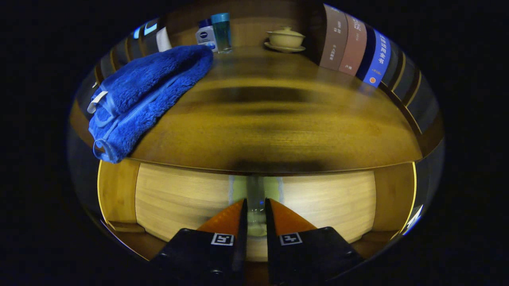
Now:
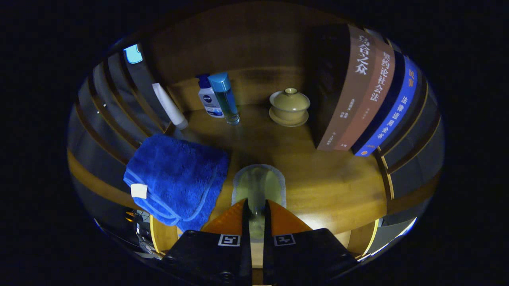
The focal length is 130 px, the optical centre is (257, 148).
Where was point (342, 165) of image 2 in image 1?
[356, 86]
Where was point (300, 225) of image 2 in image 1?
on the gripper
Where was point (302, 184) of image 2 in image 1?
[311, 87]
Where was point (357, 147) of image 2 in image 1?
[362, 73]
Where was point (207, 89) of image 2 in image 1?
[205, 28]
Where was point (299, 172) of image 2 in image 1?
[304, 78]
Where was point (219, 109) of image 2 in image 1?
[213, 42]
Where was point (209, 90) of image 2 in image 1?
[207, 28]
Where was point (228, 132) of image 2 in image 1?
[219, 58]
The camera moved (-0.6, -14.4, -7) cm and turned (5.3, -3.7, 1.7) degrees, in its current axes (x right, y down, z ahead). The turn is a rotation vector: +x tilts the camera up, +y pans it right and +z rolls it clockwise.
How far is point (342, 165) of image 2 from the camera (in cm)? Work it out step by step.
Same point in image 1: (356, 86)
Lens distortion: too large to triangulate
Depth ≈ 21.1 cm
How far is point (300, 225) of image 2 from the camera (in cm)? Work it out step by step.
Same point in image 1: it moves with the camera, so can't triangulate
Depth ≈ 7.8 cm
